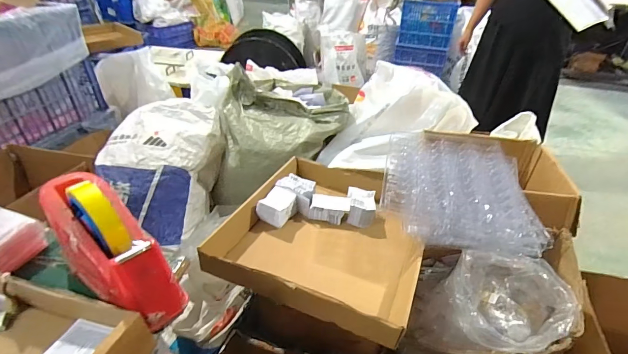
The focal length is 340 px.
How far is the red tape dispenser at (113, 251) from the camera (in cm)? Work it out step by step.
Opposite edges: (49, 180), (169, 324)
Physical size ≈ 20.6 cm
Size in the image = sqrt((169 - 49)^2 + (324 - 180)^2) = 187 px
Distance from the camera = focal length * physical size / size in the image = 340 * 20.6 / 187 = 37.5 cm
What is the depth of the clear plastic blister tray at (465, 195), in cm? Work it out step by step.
Opposite edges: (380, 209), (547, 230)
Physical size ≈ 36.2 cm
Size in the image = sqrt((547 - 380)^2 + (230 - 209)^2) = 168 px
Distance from the camera = focal length * physical size / size in the image = 340 * 36.2 / 168 = 73.3 cm
